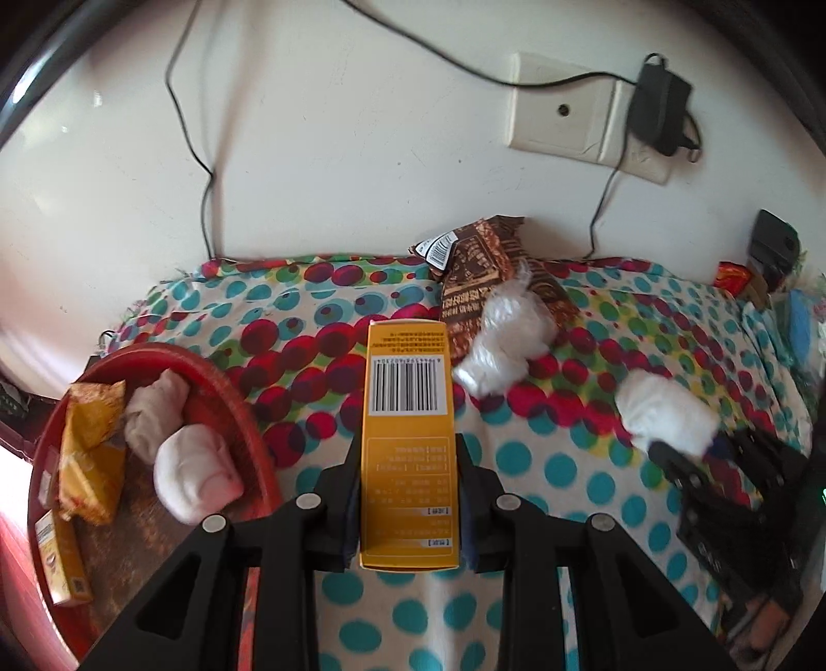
If the robot picked up the yellow box at column 408, row 438, it would carry it to the red tray at column 216, row 404 by moving it to the left in the frame.
To reach the brown packet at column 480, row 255, the red tray at column 216, row 404 would have to move horizontally in the image, toward the right.
the depth move for the yellow box at column 408, row 438 to reach the brown packet, relative to the camera, is farther
The answer for where the red tray at column 216, row 404 is vertically in the image relative to the brown packet is down.
In image terms, the vertical direction the yellow box at column 408, row 438 must move to reach the brown packet is up.
the red tray at column 216, row 404 is the destination; in depth from the camera, the yellow box at column 408, row 438 goes farther
